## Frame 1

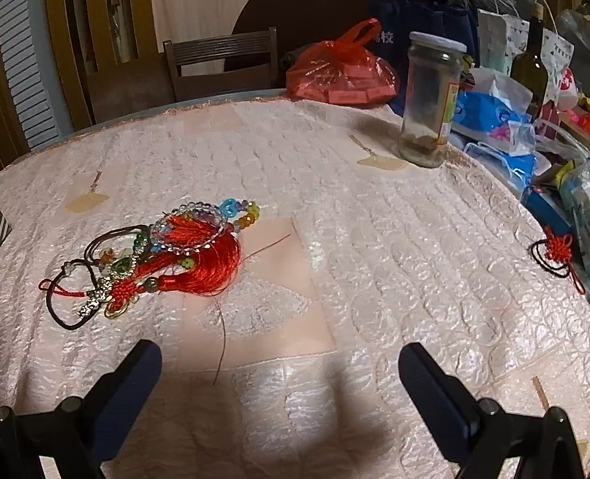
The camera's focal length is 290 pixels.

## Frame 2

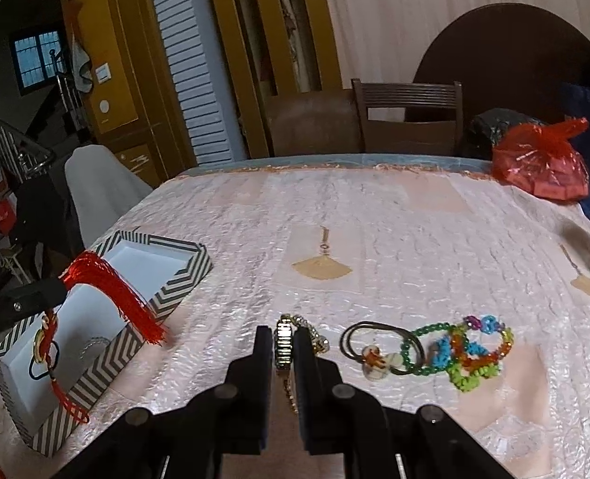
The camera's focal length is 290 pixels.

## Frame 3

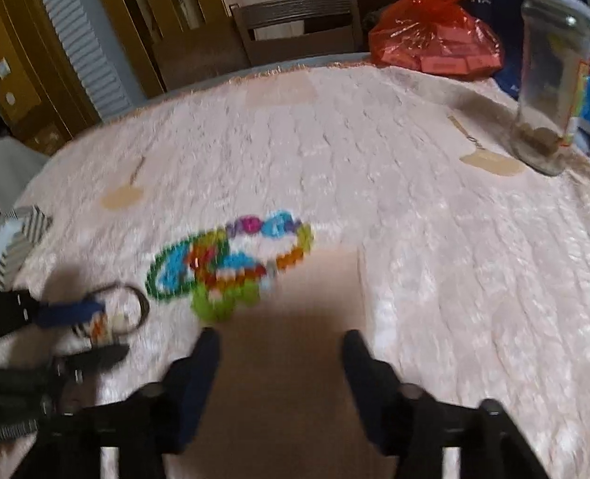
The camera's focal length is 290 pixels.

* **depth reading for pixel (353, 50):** 760 mm
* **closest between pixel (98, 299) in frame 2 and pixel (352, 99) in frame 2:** pixel (98, 299) in frame 2
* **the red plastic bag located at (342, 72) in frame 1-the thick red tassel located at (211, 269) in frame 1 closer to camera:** the thick red tassel
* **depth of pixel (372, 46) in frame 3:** 405 mm
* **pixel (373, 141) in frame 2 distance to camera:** 917 mm
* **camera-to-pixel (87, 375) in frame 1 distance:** 141 mm
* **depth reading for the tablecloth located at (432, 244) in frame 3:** 167 mm
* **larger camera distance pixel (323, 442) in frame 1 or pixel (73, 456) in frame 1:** pixel (323, 442) in frame 1
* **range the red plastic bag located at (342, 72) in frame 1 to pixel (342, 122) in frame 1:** 135 mm
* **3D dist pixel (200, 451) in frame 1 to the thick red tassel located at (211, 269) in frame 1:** 129 mm
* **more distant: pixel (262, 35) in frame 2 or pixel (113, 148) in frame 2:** pixel (113, 148) in frame 2
